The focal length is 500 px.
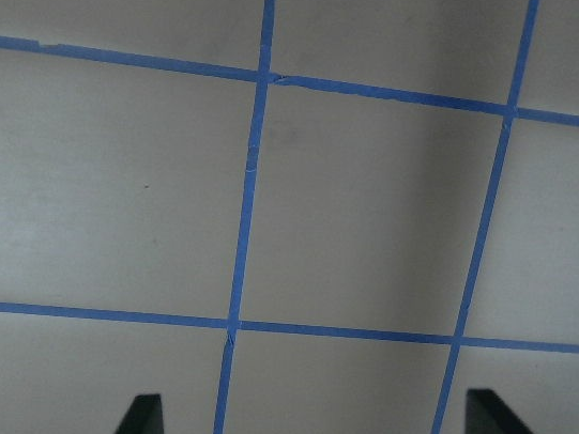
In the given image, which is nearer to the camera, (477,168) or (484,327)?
(477,168)

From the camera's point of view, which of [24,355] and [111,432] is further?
[111,432]

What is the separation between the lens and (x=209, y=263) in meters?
0.474

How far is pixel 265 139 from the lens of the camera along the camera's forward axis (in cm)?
45.6

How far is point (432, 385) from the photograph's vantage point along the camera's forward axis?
21.14 inches

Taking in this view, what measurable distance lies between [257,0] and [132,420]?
385 mm

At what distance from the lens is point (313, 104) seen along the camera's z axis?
454 mm

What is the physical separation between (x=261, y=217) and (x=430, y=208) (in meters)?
0.166

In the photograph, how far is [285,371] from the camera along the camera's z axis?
51.0 cm

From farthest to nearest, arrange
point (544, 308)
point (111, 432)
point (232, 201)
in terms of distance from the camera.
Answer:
1. point (544, 308)
2. point (111, 432)
3. point (232, 201)

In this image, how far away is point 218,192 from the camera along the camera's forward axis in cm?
46.1

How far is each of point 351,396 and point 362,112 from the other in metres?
0.293

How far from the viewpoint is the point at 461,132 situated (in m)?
0.479

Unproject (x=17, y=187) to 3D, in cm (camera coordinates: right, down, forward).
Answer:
(-24.2, -2.6, 43.5)

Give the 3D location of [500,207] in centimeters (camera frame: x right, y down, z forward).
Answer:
(20.9, -0.9, 50.2)

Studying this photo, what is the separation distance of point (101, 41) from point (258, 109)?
0.145 meters

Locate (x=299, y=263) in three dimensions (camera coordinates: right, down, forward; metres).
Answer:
(0.009, 0.046, 0.486)

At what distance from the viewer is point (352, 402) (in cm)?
52.9

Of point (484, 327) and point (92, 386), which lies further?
point (484, 327)

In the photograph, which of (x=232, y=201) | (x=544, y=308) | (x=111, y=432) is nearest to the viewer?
(x=232, y=201)

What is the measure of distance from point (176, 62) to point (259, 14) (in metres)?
0.083

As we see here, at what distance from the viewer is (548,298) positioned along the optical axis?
1.746 feet

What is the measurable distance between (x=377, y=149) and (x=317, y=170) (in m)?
0.060
